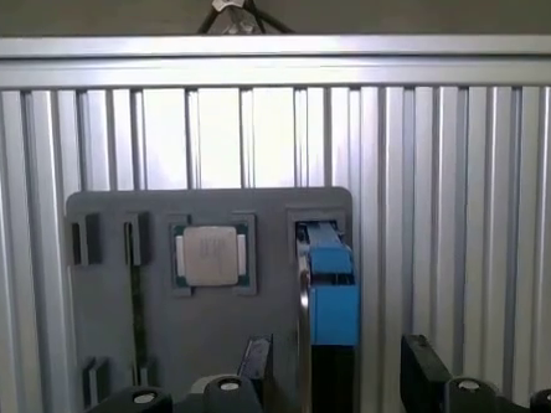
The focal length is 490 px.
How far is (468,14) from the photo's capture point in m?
1.10

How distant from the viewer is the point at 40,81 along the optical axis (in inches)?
14.17

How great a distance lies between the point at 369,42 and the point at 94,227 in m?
0.23

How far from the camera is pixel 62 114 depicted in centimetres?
36.1

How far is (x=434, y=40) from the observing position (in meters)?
0.35

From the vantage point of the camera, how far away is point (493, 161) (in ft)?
1.17

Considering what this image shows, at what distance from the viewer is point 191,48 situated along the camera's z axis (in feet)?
1.16

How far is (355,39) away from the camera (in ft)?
1.15

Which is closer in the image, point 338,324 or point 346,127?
point 338,324

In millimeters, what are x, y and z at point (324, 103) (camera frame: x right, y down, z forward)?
(36, -75, 356)

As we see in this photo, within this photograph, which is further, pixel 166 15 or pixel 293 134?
pixel 166 15

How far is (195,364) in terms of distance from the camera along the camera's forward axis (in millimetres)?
369

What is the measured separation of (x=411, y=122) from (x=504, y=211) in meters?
0.10

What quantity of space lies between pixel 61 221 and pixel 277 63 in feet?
0.64

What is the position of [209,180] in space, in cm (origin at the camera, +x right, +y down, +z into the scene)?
(-4.8, -1.9, 36.2)

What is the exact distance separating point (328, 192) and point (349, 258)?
15.5 centimetres

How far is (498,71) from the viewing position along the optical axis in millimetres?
350

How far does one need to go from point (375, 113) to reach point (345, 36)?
0.06 m

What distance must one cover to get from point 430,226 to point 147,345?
0.23m

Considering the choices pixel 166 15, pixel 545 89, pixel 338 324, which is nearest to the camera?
pixel 338 324

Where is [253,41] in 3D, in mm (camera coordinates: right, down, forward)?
(-15, -118, 351)

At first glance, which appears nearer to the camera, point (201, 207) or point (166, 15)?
point (201, 207)

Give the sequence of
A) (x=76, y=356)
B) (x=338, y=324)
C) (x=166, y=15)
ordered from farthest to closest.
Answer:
(x=166, y=15)
(x=76, y=356)
(x=338, y=324)
